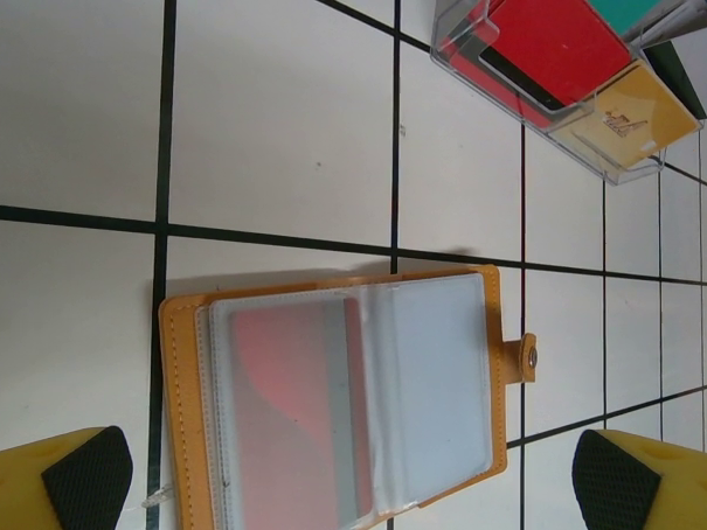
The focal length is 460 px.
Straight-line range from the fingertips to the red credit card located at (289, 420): 0.071 meters.
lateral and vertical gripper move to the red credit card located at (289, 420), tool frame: 0.021 meters to the left, 0.042 meters down.
